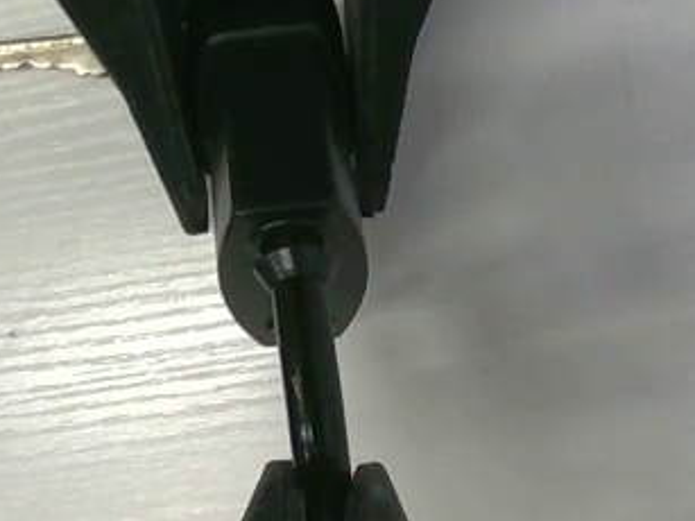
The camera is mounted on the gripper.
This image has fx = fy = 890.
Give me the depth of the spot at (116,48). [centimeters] 13.8 cm.
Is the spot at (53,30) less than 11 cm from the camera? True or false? False.
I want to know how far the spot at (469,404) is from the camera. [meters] 0.196 m.
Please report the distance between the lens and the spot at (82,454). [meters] 0.201 m.
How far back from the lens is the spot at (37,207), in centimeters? 20.2 cm.
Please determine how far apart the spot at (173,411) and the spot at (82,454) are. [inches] 1.0 in.
